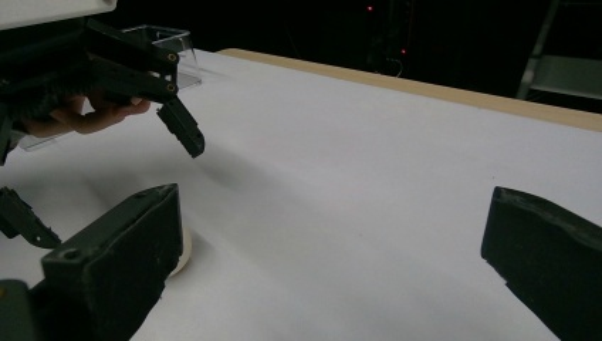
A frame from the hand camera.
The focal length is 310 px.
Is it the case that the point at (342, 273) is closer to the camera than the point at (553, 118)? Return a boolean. True
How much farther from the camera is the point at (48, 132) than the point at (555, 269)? My estimate is 156 mm.
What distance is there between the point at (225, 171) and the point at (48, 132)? That's roughly 136 mm.
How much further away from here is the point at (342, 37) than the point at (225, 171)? 1338 mm.
